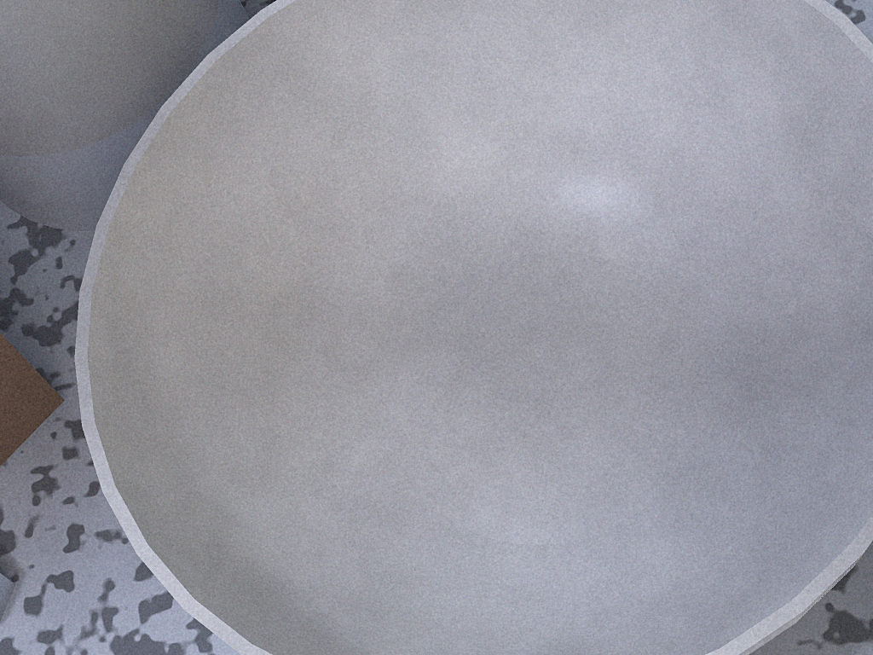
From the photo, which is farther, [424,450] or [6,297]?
[6,297]

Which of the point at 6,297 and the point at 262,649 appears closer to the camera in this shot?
the point at 262,649

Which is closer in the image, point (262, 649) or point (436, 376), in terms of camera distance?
point (262, 649)

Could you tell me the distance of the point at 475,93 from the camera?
0.465 m

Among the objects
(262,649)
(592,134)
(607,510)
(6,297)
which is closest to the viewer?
(262,649)

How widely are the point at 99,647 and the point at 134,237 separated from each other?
10.2cm

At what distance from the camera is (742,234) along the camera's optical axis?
447mm

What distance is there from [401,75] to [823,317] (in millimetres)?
121

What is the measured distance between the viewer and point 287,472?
1.449 feet

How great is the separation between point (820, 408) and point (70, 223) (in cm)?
20.9

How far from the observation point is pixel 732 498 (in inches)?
16.69

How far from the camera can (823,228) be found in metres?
0.430

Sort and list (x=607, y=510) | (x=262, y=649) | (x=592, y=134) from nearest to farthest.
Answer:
(x=262, y=649)
(x=607, y=510)
(x=592, y=134)

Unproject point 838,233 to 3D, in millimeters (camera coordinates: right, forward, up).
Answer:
(93, 426, 22)

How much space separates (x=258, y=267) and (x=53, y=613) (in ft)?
0.327

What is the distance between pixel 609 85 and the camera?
45.8cm

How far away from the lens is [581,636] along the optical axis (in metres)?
0.408

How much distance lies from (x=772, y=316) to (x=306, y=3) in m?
0.135

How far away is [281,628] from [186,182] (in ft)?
0.371

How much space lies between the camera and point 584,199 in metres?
0.467

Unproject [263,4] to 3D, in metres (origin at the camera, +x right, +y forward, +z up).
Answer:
(-0.050, 0.524, 0.092)

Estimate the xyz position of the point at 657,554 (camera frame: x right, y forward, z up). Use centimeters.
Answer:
(5.1, 42.3, -5.2)

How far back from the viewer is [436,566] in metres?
0.432
